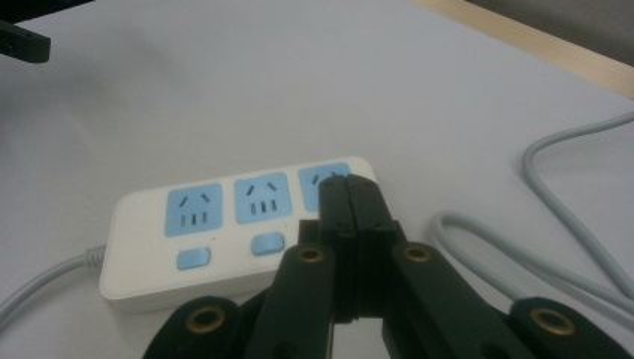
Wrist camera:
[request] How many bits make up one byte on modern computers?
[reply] Eight bits
[request] Camera-wise, the strip at (202, 231) or the spot at pixel (310, 86), which is closer?
[reply] The strip at (202, 231) is closest.
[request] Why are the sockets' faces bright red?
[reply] They aren't red; the socket faces are light blue.
[request] In the actual world, the strip at (202, 231) is how far from the spot at pixel (310, 86)?
[reply] Roughly 18.4 centimetres in a straight line.
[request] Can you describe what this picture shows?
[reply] A dark robotic gripper reaches over a white power strip with blue parts, which rests on a pale surface near some grey cable.
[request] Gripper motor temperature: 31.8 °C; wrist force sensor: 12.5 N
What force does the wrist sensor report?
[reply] The wrist sensor reports 12.5 N.
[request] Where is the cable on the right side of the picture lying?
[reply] On the pale flat surface
